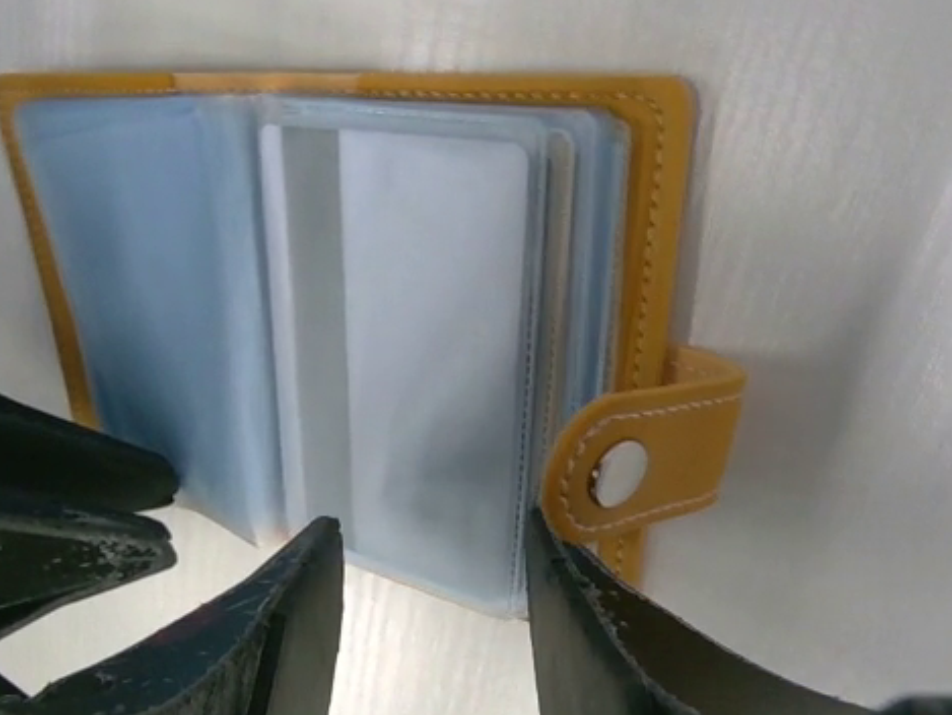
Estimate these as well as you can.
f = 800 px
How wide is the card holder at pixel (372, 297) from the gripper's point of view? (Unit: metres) approximately 0.097m
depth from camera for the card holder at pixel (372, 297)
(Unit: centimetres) approximately 14.7cm
